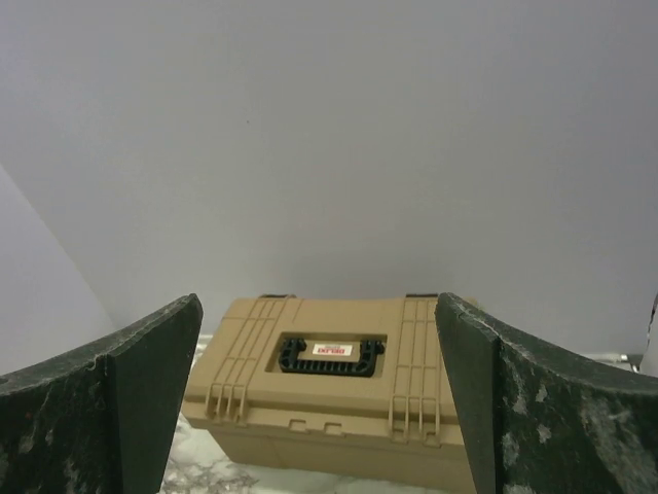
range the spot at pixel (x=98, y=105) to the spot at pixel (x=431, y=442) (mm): 758
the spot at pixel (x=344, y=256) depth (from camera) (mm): 778
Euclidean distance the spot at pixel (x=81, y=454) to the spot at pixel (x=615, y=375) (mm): 105
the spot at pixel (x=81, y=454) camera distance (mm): 80
